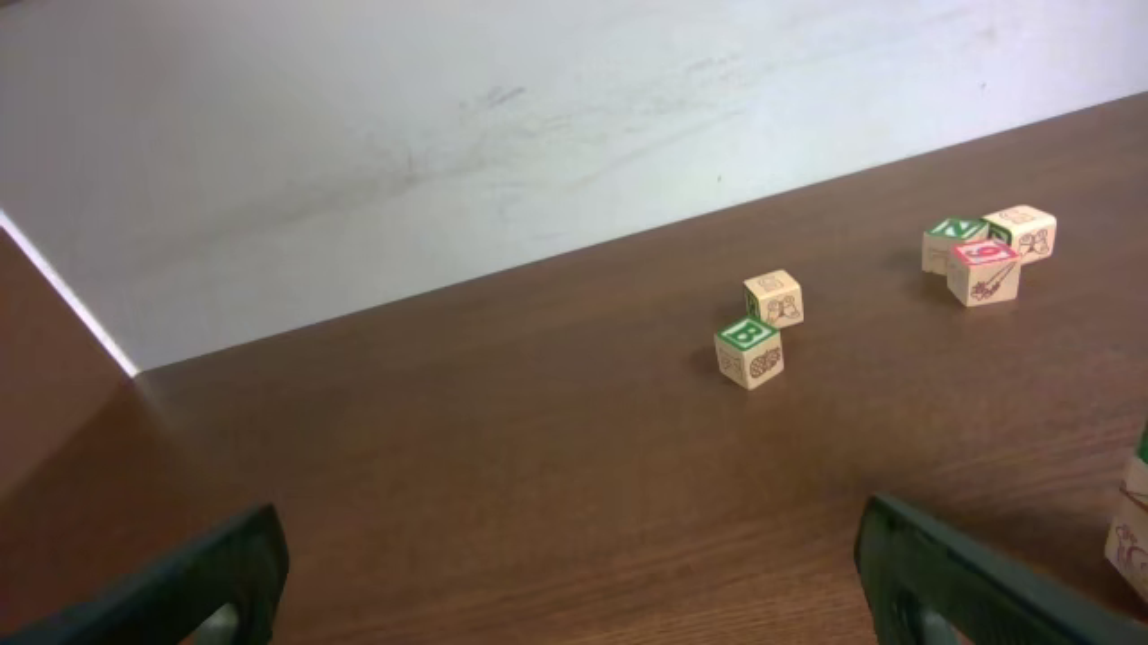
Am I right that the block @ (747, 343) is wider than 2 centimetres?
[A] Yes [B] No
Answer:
A
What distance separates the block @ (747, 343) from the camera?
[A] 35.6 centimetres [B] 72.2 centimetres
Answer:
A
